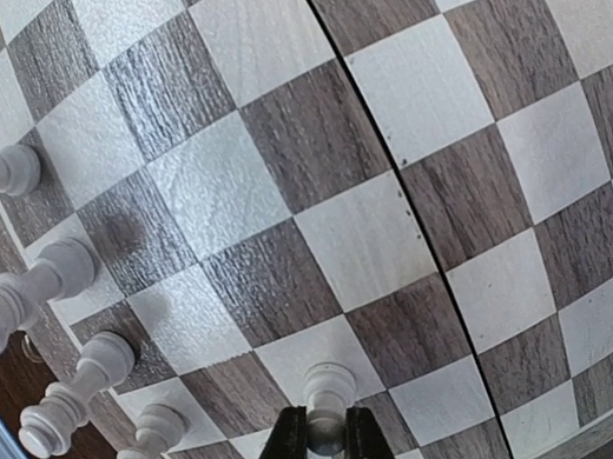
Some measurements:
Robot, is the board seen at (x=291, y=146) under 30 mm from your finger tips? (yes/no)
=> No.
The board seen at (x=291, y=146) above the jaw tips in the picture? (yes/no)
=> Yes.
